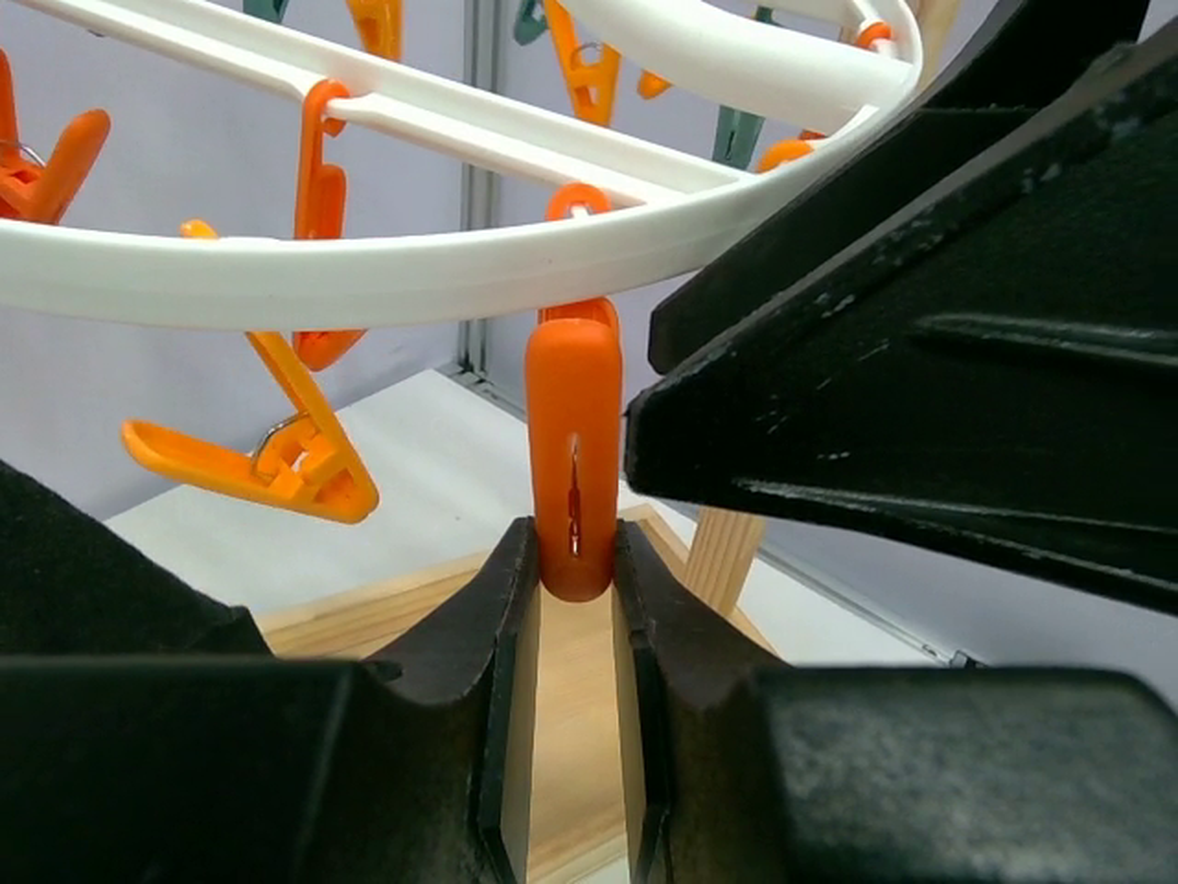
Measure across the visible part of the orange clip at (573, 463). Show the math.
Real size ≈ 5.5 cm
Edge pixels: (573, 304), (573, 601)
Apparent size = 601 - 304 = 297 px
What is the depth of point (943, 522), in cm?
8.1
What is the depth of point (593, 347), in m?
0.110
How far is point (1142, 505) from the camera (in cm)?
7.7
